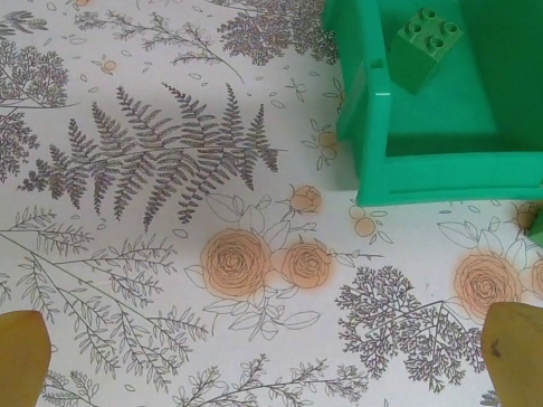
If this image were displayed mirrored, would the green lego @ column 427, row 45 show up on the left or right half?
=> left
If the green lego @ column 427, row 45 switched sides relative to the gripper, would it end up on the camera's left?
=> yes
